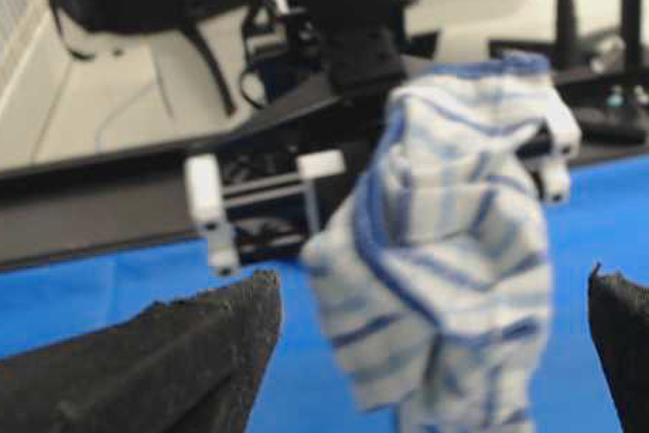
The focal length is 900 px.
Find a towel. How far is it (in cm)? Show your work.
Location: (448, 282)
Edge pixels: (317, 305), (551, 312)
Apparent span = sqrt((551 - 317)^2 + (312 - 305)^2) = 234 px
Real span ≈ 6.5 cm
Depth = focal length * real span / apparent span = 900 * 6.5 / 234 = 25.0 cm
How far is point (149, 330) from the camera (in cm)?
12.6
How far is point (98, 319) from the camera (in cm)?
71.8
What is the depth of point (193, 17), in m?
1.360
